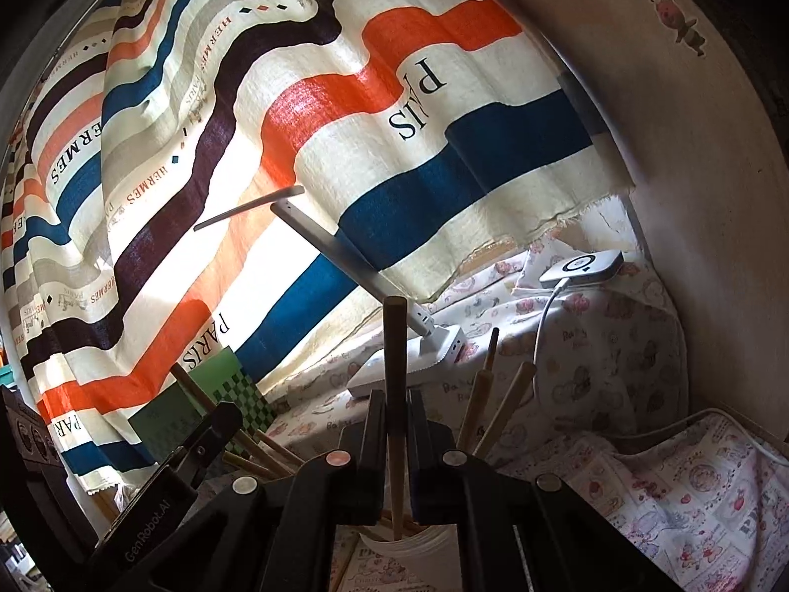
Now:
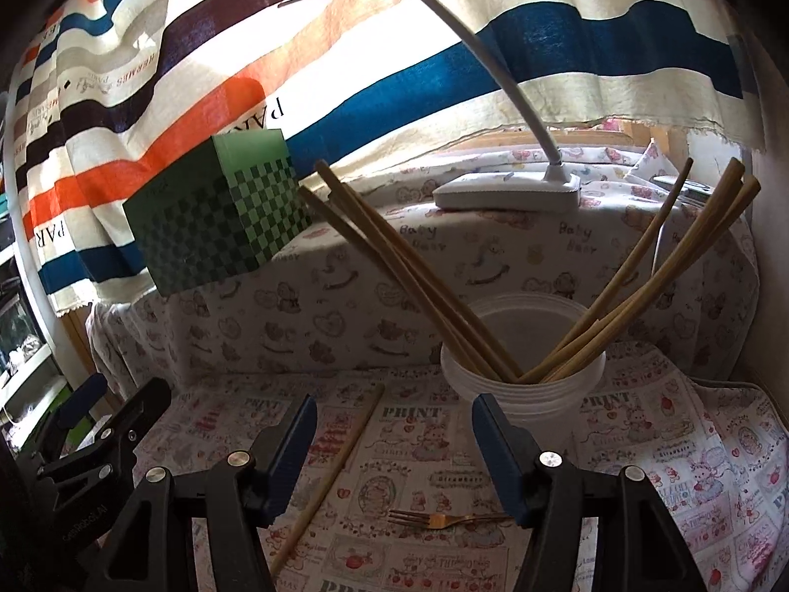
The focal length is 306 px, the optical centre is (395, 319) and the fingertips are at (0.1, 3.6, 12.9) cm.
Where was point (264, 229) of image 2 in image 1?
[238, 436]
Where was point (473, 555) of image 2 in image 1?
out of view
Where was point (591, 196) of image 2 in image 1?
[475, 338]
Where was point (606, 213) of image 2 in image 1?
[481, 358]
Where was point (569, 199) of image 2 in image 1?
[439, 368]
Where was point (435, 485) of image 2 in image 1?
out of view
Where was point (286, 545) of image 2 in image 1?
out of view
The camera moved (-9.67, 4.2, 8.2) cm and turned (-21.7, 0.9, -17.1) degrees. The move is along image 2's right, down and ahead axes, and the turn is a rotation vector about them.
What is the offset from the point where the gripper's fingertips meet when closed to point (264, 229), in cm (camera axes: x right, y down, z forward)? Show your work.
Same point in image 1: (238, 436)
Lens distortion: too large to triangulate
Depth ≈ 26.6 cm
Right of the camera ≈ -12.6 cm
Down from the camera ≈ -8.7 cm
From the fingertips = (right, down, depth) - fingertips = (-12.6, -8.7, 26.6) - (0.1, 3.6, 12.9) = (-12.7, -12.3, 13.7) cm
Between the fingers? no
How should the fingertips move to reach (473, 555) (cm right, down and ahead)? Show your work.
Same point in image 1: out of view, so can't triangulate
Depth ≈ 14.2 cm
Right of the camera ≈ 4.8 cm
Down from the camera ≈ 14.5 cm
From the fingertips = (right, down, depth) - fingertips = (4.8, 14.5, 14.2) - (0.1, 3.6, 12.9) = (4.7, 10.9, 1.3) cm
Between the fingers? no
